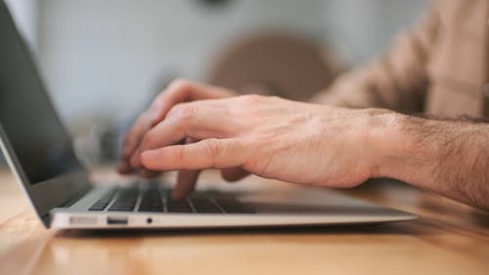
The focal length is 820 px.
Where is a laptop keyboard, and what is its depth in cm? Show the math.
Position in the image: (164, 203)
Edge pixels: (92, 205), (252, 210)
Apparent size = sqrt((252 - 92)^2 + (210 - 205)^2) = 160 px
Real size: about 10.2 cm
Depth = focal length * real size / apparent size = 820 * 10.2 / 160 = 52.3 cm
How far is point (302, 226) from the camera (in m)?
0.481
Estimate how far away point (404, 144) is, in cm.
50.5
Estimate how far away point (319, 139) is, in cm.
50.7
